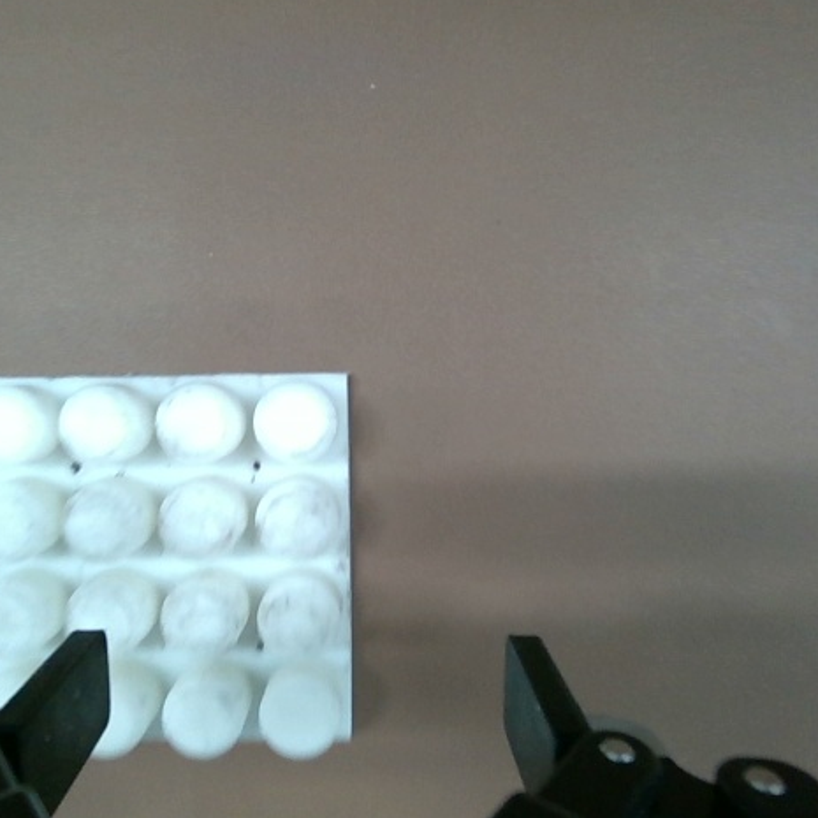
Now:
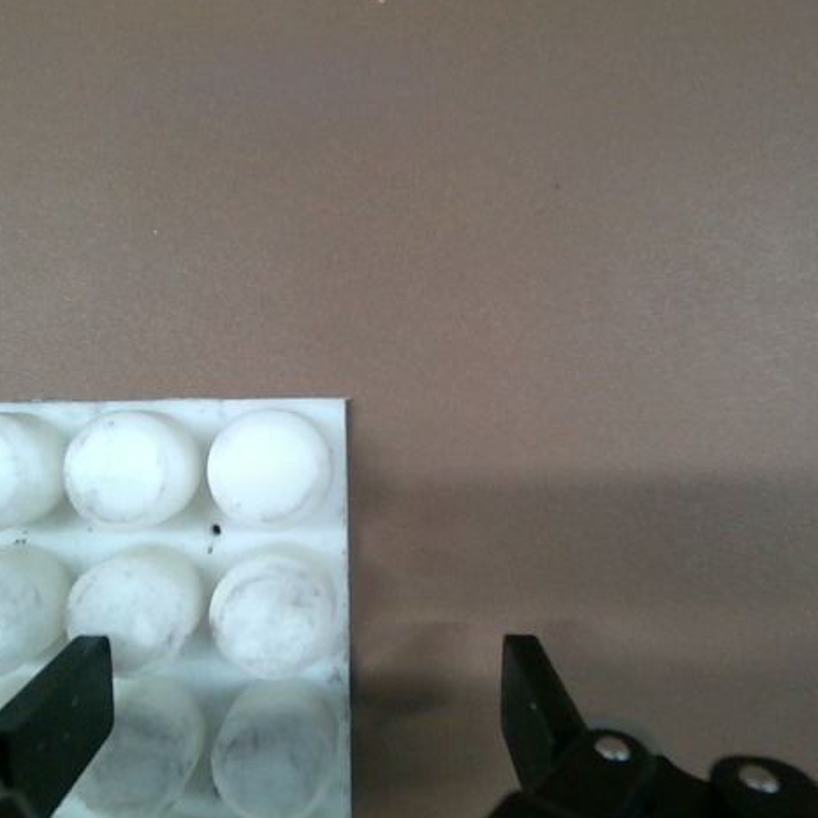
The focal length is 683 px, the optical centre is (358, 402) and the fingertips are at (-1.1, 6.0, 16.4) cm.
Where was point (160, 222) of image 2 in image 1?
[215, 248]
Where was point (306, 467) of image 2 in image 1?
[320, 420]
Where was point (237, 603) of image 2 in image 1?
[274, 512]
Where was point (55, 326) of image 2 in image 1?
[139, 322]
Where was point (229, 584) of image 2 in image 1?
[269, 499]
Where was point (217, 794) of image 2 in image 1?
[260, 645]
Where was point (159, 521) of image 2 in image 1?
[220, 457]
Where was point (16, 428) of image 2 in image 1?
[124, 394]
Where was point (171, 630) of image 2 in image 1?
[230, 529]
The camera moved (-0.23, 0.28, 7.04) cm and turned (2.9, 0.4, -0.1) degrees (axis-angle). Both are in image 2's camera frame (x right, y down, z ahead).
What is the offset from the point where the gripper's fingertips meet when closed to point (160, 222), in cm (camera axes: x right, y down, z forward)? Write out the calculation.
Same point in image 1: (215, 248)
Lens distortion: small
With the camera's turn undone = (215, 248) rotated by (-2.9, -0.4, 0.1) degrees = (212, 283)
Disparity in y = 283 - 222 = 61 px
Pixels from centre = 283 - 402 = -119 px
Depth = (focal length * move down - pixels from centre * move ahead) / disparity = (683 * 0.28 - (-119) * 7.04) / 61 = (191.24 - (-837.76)) / 61 = 1029 / 61 = 16.9 cm
Right of the camera = (x - centre x) * depth / focal length = (160 - 358) * 16.9 / 683 = -4.9 cm
Down from the camera = (y - centre y) * depth / focal length = (222 - 402) * 16.9 / 683 = -4.5 cm
From the fingertips = (right, down, depth) - fingertips = (-4.9, -4.5, 16.9) - (-1.1, 6.0, 16.4) = (-3.8, -10.5, 0.5) cm
Between the fingers? no
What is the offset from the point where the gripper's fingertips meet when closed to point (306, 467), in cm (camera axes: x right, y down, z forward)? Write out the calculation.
Same point in image 1: (320, 420)
Lens distortion: small
With the camera's turn undone = (320, 420) rotated by (-2.9, -0.4, 0.1) degrees = (315, 455)
Disparity in y = 455 - 467 = -12 px
Pixels from centre = 455 - 402 = 53 px
Depth = (focal length * move down - pixels from centre * move ahead) / disparity = (683 * 0.28 - 53 * 7.04) / (-12) = (191.24 - 373.12) / (-12) = -181.88 / (-12) = 15.2 cm
Right of the camera = (x - centre x) * depth / focal length = (306 - 358) * 15.2 / 683 = -1.2 cm
Down from the camera = (y - centre y) * depth / focal length = (467 - 402) * 15.2 / 683 = 1.4 cm
From the fingertips = (right, down, depth) - fingertips = (-1.2, 1.4, 15.2) - (-1.1, 6.0, 16.4) = (-0.1, -4.6, -1.2) cm
Between the fingers? no
